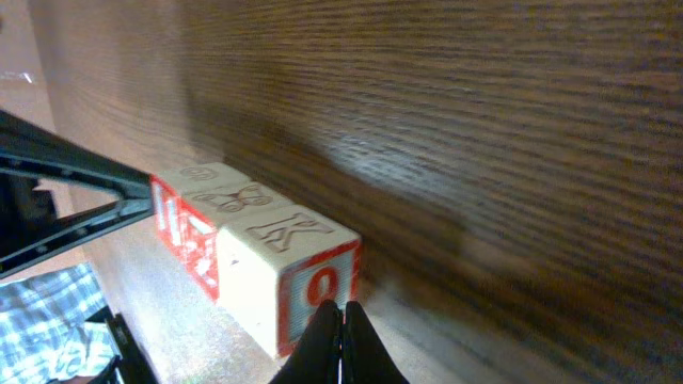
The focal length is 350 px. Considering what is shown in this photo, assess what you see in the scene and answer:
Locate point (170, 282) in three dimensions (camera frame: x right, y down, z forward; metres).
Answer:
(-0.134, 0.073, 0.274)

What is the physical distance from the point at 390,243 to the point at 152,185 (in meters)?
0.109

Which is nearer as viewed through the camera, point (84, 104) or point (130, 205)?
point (130, 205)

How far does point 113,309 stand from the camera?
602 mm

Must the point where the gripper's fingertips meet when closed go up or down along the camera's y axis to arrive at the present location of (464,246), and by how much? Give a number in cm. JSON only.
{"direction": "up", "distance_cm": 2.2}

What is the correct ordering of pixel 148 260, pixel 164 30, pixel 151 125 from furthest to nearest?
pixel 148 260 > pixel 151 125 > pixel 164 30

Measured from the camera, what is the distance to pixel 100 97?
1.099 feet

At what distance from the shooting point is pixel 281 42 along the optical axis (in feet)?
0.367

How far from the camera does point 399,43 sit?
0.261ft

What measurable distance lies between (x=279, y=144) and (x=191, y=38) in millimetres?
81

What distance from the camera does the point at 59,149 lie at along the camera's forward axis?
138 mm

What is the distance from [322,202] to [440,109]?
0.050 metres

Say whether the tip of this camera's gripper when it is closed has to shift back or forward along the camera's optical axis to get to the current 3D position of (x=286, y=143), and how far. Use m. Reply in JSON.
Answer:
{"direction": "forward", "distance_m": 0.025}

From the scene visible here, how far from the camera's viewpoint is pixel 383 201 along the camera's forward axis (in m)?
0.092

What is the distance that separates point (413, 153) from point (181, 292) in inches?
9.15

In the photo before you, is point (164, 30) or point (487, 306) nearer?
point (487, 306)

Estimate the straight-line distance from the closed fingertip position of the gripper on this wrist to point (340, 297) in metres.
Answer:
0.008

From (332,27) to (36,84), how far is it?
80.2cm

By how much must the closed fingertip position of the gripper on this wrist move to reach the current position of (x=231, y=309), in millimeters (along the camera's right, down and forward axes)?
(-32, 1, 9)

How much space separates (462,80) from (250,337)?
16.1 centimetres

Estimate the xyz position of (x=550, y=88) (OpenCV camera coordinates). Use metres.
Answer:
(0.037, -0.018, 0.059)

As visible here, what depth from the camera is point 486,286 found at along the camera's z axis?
0.075 meters

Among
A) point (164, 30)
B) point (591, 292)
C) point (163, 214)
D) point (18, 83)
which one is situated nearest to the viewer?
point (591, 292)

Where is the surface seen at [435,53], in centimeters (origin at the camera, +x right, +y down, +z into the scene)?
(2.1, -2.9, 7.4)

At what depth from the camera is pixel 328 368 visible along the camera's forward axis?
2.41 inches

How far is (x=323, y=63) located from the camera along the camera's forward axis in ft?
0.325

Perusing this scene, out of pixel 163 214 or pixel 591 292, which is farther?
pixel 163 214
